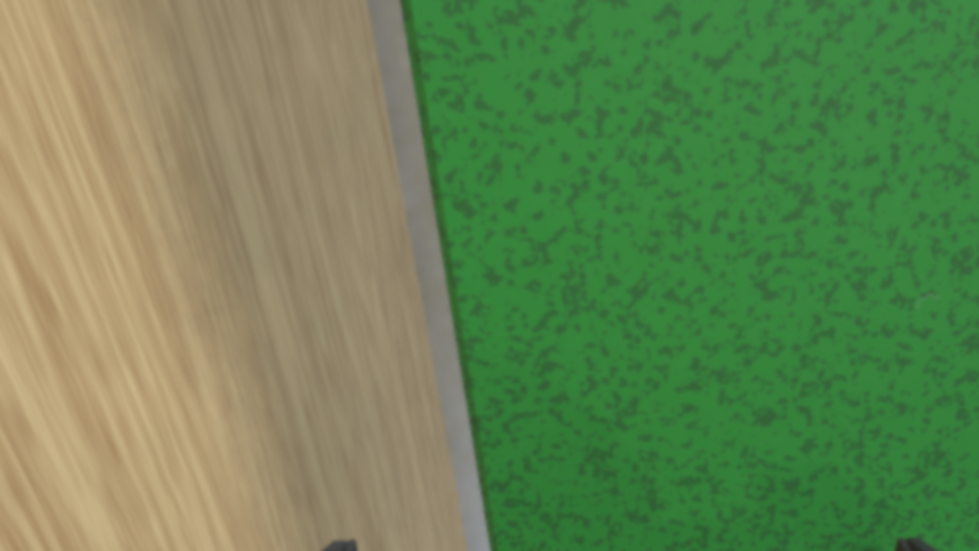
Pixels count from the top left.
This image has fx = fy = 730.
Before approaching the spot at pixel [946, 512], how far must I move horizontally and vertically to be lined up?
Move 6.5 cm right and 0.4 cm up.
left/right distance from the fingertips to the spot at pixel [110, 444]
Around 24.0 cm left.
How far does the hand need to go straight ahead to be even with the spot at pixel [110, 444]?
About 19.1 cm.
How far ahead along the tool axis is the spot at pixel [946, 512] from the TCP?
About 0.6 cm, forward only.
